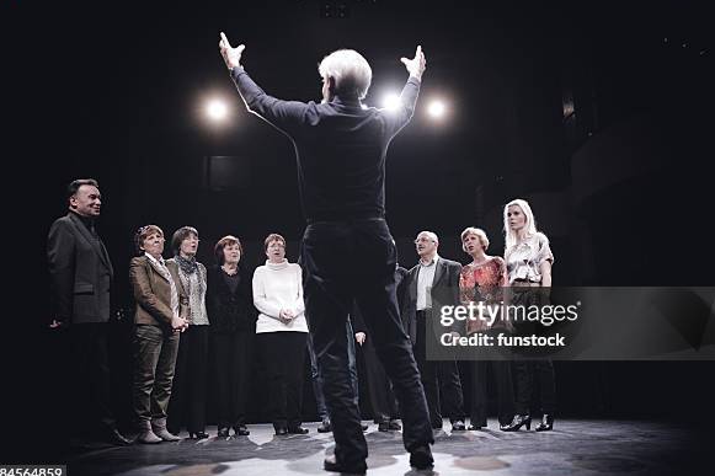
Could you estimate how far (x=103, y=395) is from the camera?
3.65 meters

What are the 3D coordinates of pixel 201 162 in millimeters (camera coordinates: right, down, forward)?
(-2286, -1098, 8420)

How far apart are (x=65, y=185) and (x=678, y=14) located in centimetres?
549

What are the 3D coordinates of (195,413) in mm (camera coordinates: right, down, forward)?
(-1167, 1264, 4130)

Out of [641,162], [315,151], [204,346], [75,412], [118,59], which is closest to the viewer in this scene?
[315,151]

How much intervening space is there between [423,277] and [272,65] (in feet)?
14.1

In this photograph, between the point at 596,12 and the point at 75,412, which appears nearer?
the point at 75,412

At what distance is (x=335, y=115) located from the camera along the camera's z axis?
7.55 feet

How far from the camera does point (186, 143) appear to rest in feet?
26.5

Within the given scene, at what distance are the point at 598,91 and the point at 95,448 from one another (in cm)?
787

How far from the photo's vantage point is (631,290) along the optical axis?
686 centimetres

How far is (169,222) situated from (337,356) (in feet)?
21.4

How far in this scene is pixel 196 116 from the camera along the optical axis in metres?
7.76

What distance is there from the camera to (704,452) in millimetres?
2679

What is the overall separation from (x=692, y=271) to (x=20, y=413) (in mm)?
6952

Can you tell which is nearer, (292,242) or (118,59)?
(118,59)

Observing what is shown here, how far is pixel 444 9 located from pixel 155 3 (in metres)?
2.84

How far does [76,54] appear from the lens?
16.1 ft

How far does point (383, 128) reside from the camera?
2.37m

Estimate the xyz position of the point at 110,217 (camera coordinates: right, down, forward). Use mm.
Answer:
(-2427, -205, 5648)

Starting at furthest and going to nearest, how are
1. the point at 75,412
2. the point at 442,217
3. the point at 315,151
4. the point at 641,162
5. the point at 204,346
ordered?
the point at 442,217, the point at 641,162, the point at 204,346, the point at 75,412, the point at 315,151

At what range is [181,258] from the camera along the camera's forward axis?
4.38m

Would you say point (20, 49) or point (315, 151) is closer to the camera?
point (315, 151)
